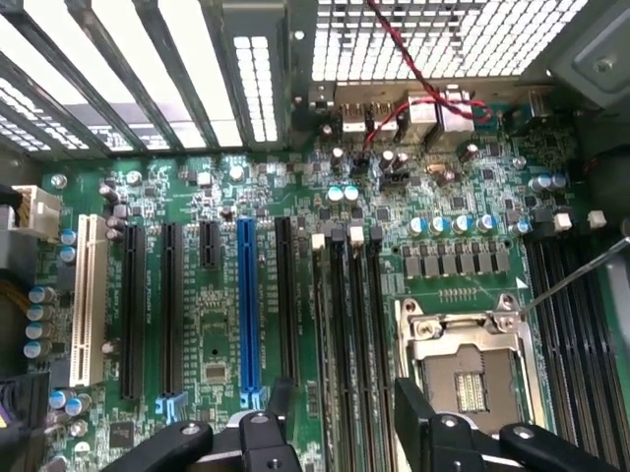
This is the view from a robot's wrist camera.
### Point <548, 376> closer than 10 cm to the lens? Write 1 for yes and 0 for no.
0

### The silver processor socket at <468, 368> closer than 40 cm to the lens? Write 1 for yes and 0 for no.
1

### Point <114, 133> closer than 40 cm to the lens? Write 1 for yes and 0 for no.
1

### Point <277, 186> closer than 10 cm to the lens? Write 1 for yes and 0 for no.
0

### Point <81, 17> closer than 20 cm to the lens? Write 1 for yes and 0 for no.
1

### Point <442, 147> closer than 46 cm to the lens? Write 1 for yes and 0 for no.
1

